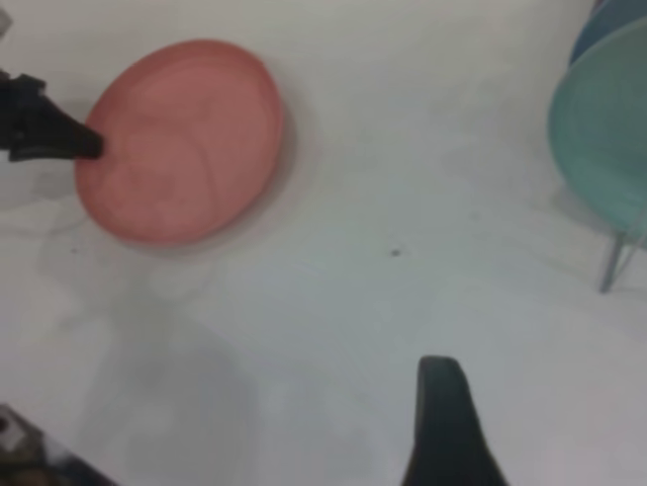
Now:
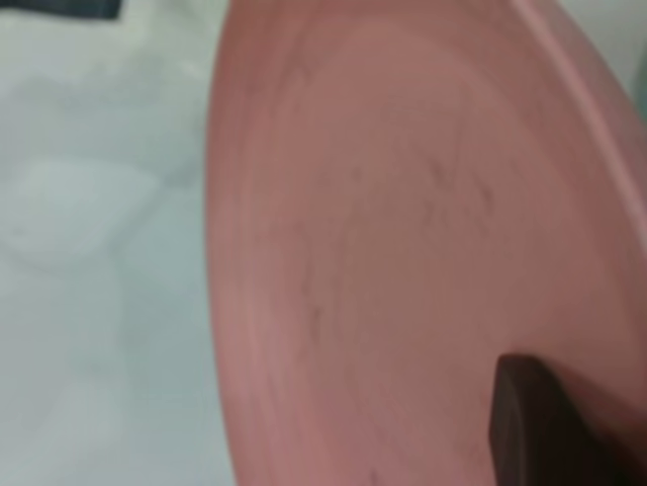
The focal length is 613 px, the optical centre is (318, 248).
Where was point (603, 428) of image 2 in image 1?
on the gripper
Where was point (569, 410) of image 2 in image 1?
on the gripper
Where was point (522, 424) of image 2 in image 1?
on the gripper
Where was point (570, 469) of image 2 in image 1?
on the gripper
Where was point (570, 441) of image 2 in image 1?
on the gripper
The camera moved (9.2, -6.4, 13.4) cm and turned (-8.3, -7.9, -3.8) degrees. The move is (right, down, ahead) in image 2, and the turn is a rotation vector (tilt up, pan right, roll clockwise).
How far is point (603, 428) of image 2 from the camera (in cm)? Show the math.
Match in image 1: it moves with the camera, so can't triangulate
Estimated depth ≈ 10.5 cm
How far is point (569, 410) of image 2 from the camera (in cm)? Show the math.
Match in image 1: it moves with the camera, so can't triangulate
Estimated depth ≈ 10.1 cm
